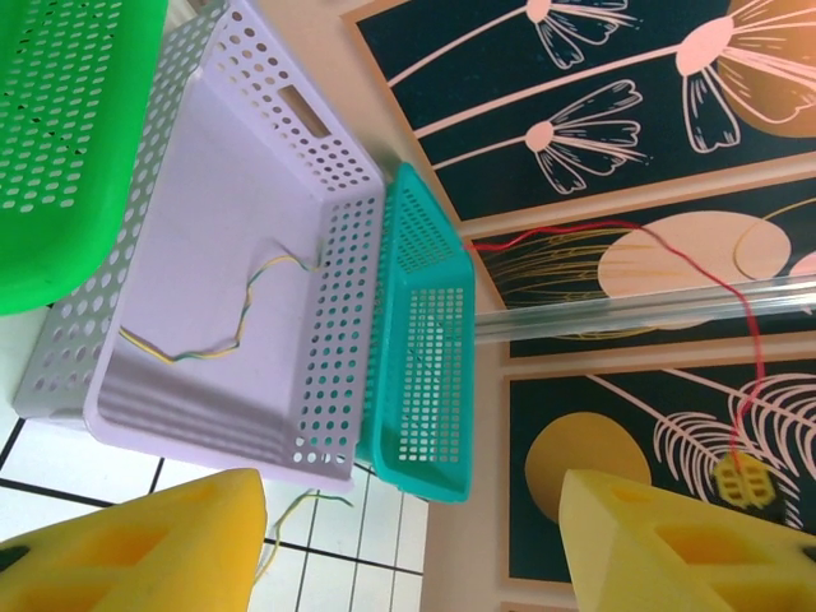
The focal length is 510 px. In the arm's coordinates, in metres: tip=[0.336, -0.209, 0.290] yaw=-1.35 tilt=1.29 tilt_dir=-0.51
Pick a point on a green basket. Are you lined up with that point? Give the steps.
Green basket: at (78, 58)
Where the gripper would land if it went straight down: left of the picture
Error right in the picture ~ 0.028 m
Error up in the picture ~ 0.216 m
Picture right, in the arm's axes = (cos(yaw), sin(yaw)) = (cos(-1.35), sin(-1.35)) = (0.219, -0.976)
Picture up, in the arm's axes = (-sin(yaw), cos(yaw)) = (0.976, 0.219)
Move = error right * picture right + error up * picture up = 0.028 * (0.219, -0.976) + 0.216 * (0.976, 0.219) = (0.217, 0.020) m
Target = tip + move = (0.336, -0.209) + (0.217, 0.020) = (0.553, -0.189) m
Length of the move = sqrt(0.217**2 + 0.020**2) = 0.218 m
Lined up (within 0.02 m)? 0.218 >= 0.02, so no
